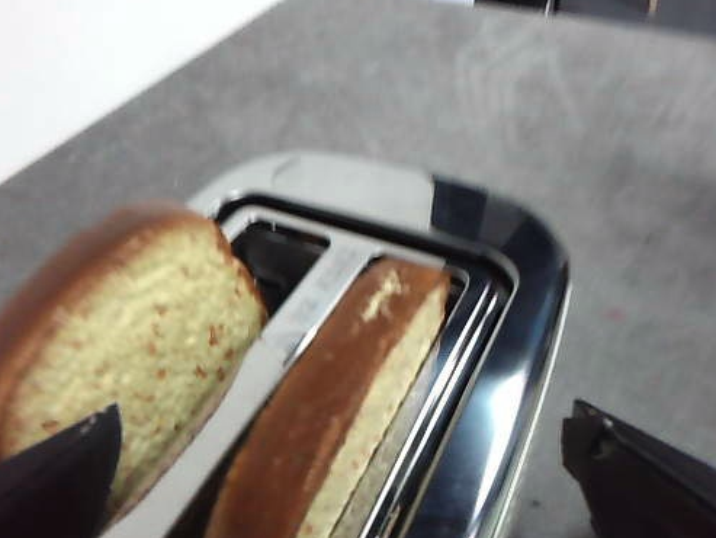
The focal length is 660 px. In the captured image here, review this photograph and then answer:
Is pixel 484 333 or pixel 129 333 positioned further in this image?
pixel 484 333

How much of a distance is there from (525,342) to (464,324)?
0.065ft

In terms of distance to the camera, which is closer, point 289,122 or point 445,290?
point 445,290

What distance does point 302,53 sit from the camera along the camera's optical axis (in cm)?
79.1

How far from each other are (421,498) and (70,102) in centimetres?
61.6

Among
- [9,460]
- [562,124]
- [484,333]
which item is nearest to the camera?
[9,460]

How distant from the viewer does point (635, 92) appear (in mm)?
673

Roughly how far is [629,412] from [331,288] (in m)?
0.255

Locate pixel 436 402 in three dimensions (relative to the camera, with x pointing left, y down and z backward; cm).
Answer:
(-2.3, 3.9, -19.2)

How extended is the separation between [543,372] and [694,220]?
384 millimetres

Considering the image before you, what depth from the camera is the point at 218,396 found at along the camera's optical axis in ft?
0.676

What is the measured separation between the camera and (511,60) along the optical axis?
29.26 inches

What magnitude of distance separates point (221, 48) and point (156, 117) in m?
0.165

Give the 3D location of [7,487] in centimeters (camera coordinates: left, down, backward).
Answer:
(5.0, 3.2, -9.4)

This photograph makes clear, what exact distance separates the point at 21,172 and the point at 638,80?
620mm

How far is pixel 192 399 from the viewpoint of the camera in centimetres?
21.4

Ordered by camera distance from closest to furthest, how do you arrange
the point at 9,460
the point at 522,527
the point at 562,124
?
the point at 9,460 → the point at 522,527 → the point at 562,124

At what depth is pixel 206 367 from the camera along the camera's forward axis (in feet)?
0.721

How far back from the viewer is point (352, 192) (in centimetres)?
26.8

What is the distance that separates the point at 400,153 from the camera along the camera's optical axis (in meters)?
0.620

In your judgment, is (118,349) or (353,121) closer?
(118,349)

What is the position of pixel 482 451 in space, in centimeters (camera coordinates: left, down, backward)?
(-3.4, 5.0, -18.1)

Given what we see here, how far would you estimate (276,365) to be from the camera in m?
0.210
